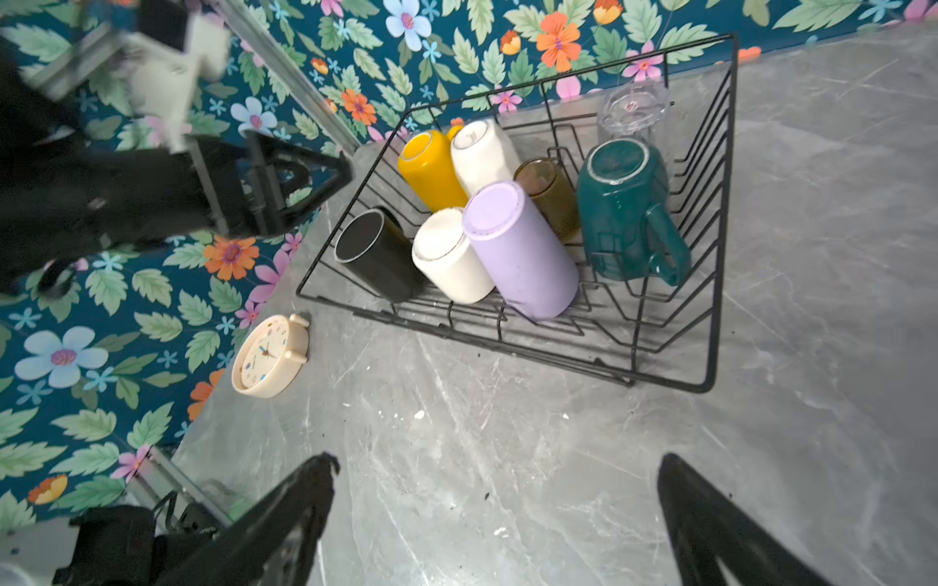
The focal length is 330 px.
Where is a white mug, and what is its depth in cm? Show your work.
Location: (444, 257)
Edges: (430, 216), (465, 302)
Span in the image = √((465 − 430)² + (302 − 216)²) = 93 px
Actual span ≈ 10.4 cm
Distance = focal length × actual span / span in the image = 330 × 10.4 / 93 = 36.9 cm
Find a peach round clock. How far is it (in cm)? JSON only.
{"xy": [271, 355], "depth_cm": 53.5}
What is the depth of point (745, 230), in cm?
33.6
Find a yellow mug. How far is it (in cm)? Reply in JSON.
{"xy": [425, 161], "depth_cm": 43.7}
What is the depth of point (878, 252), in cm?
27.9
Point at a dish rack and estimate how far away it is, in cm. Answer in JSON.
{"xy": [636, 330], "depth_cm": 31.1}
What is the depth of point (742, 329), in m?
0.296
